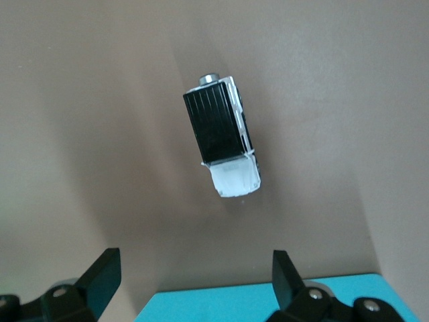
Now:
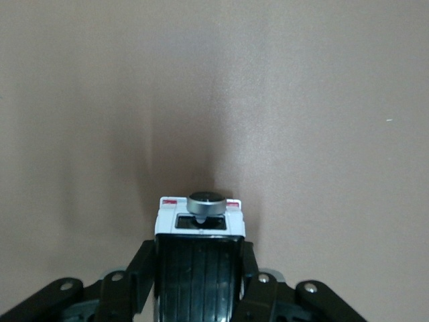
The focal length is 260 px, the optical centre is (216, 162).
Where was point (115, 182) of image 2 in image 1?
[169, 93]
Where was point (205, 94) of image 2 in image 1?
[200, 23]
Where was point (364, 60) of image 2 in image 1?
out of view
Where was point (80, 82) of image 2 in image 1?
[135, 45]
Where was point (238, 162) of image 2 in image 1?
[232, 56]
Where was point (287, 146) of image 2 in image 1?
[258, 33]
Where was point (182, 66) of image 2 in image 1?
[182, 12]
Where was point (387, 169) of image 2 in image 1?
[334, 20]
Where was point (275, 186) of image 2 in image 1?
[259, 62]
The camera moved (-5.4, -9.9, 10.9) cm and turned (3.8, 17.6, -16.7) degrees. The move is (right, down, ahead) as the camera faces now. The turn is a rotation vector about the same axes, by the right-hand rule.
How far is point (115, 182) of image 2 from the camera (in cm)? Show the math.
Same point in image 1: (169, 93)
Lens distortion: small
Without the rotation = (169, 93) rotated by (-3.8, -17.6, 16.7) degrees = (104, 82)
Parallax in y = 82 - 182 = -100 px
Pixels from centre = 82 - 162 = -80 px
Depth = (focal length * move down - pixels from centre * move ahead) / parallax = (260 * (-9.9) - (-80) * 10.9) / (-100) = (-2574 - (-872)) / (-100) = -1702 / (-100) = 17.0 cm
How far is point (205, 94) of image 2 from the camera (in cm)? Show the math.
Same point in image 1: (200, 23)
Lens distortion: small
Without the rotation = (200, 23) rotated by (-3.8, -17.6, 16.7) degrees = (159, 29)
Parallax in y = 29 - 94 = -65 px
Pixels from centre = 29 - 162 = -133 px
Depth = (focal length * move down - pixels from centre * move ahead) / parallax = (260 * (-9.9) - (-133) * 10.9) / (-65) = (-2574 - (-1449.7)) / (-65) = -1124.3 / (-65) = 17.3 cm
